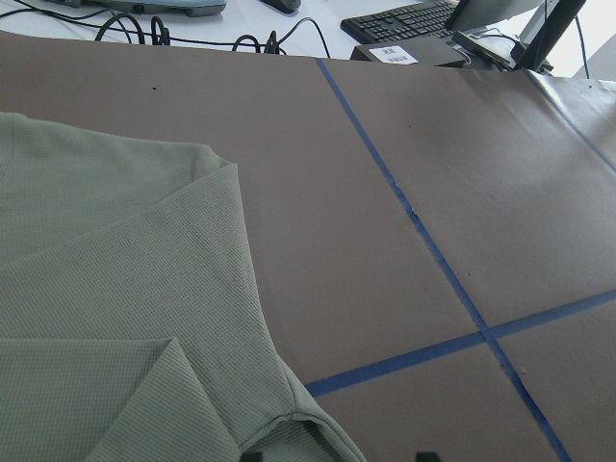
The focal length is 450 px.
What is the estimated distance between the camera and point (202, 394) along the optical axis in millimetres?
275

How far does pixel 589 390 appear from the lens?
1.219 ft

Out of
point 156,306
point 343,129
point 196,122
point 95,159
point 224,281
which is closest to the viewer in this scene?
point 156,306

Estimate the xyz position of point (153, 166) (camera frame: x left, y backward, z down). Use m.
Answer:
(0.132, -0.380, -0.057)

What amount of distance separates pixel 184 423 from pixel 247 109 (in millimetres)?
321

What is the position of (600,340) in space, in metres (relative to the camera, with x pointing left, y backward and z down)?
(-0.270, -0.413, 0.099)

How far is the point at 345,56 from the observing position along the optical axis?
82.1 centimetres

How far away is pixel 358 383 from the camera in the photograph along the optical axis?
0.312 m

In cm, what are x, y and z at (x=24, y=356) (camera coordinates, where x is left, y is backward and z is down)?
(16.4, -25.7, 7.1)

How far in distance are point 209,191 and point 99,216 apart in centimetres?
8.7

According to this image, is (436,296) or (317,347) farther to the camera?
(436,296)

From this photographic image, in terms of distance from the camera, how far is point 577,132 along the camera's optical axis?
2.269ft

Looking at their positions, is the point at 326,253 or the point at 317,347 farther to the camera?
the point at 326,253

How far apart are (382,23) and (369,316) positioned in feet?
2.522

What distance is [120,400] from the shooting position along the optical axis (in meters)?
0.259

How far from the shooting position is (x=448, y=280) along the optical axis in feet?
1.318

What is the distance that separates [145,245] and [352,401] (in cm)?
18.4

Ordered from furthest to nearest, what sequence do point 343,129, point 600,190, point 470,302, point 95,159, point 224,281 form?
point 600,190 → point 343,129 → point 470,302 → point 95,159 → point 224,281

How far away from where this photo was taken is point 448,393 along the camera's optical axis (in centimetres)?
32.8

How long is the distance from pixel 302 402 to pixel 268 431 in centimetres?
2.7

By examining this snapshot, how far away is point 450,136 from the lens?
0.564 m

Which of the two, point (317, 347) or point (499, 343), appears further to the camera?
point (499, 343)

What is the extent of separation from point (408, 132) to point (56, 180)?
0.379m
